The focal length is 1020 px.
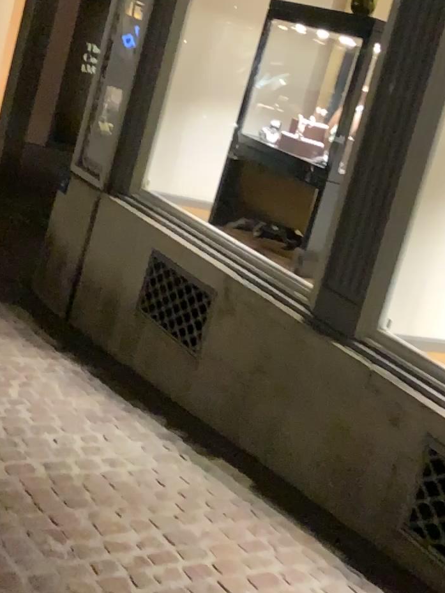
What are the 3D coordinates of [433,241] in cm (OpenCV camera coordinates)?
(79, -20, 377)

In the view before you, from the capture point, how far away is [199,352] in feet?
15.0

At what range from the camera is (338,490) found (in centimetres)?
367

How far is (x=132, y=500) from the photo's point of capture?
3.50m

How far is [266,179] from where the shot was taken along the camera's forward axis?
185 inches

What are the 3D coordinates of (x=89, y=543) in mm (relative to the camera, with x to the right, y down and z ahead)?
(-390, 727, 3122)

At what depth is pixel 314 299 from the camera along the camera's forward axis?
4045 mm

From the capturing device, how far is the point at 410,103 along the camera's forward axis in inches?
144

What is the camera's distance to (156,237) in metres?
4.97

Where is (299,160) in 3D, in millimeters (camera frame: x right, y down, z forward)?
(353, -621, 4607)

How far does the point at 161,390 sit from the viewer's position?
15.2 ft

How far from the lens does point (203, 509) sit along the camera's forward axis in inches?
139
